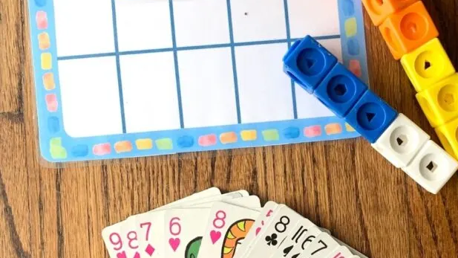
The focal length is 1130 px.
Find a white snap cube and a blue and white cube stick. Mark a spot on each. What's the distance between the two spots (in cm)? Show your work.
White snap cube: pixel (401, 140), depth ≈ 55.0 cm
Blue and white cube stick: pixel (370, 114), depth ≈ 54.8 cm
Offset in the image plane ≈ 2.0 cm
Depth offset = 55.0 - 54.8 = 0.2 cm
Straight-line distance = sqrt(offset in the image plane^2 + depth offset^2) = sqrt(2.0^2 + 0.2^2) = 2.0 cm
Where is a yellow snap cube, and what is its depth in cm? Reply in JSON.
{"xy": [445, 100], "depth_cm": 54.9}
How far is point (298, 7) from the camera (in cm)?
56.5
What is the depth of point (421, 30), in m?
0.55
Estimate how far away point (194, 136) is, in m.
0.57
